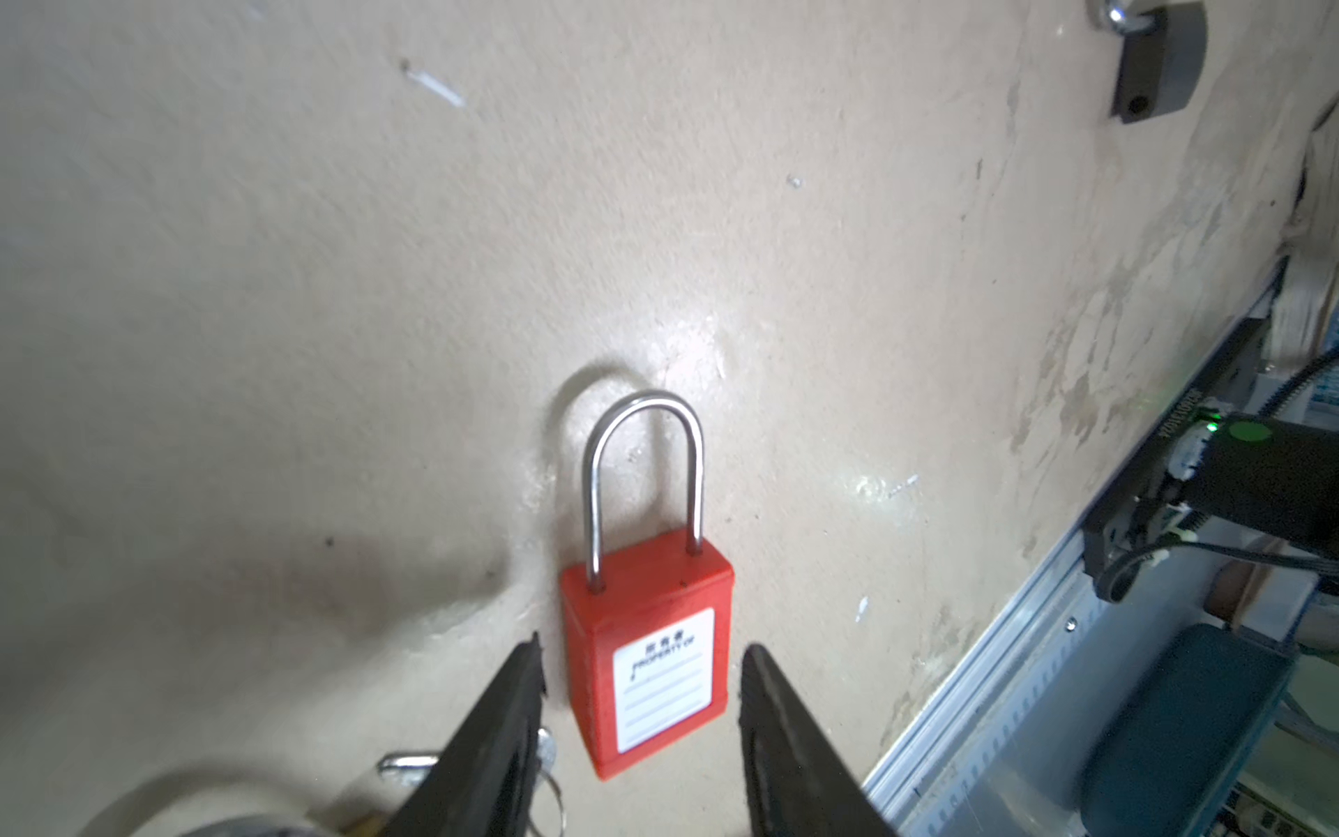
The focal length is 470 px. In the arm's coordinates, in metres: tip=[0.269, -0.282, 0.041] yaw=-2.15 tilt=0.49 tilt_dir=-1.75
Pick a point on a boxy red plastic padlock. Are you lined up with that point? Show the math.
Boxy red plastic padlock: at (648, 653)
Going straight down, the gripper lands at: (617, 639)
Error right in the picture ~ 0.007 m
Error up in the picture ~ -0.006 m
Picture right, in the arm's axes = (cos(yaw), sin(yaw)) = (cos(-2.15), sin(-2.15)) = (-0.547, -0.837)
Picture up, in the arm's axes = (-sin(yaw), cos(yaw)) = (0.837, -0.547)
Move = error right * picture right + error up * picture up = 0.007 * (-0.547, -0.837) + (-0.006) * (0.837, -0.547) = (-0.009, -0.003) m
New position = tip + move = (0.269, -0.282) + (-0.009, -0.003) = (0.260, -0.285) m
Length of the move = sqrt((-0.009)**2 + (-0.003)**2) = 0.009 m
Lined up (within 0.02 m)? 0.009 < 0.02, so yes
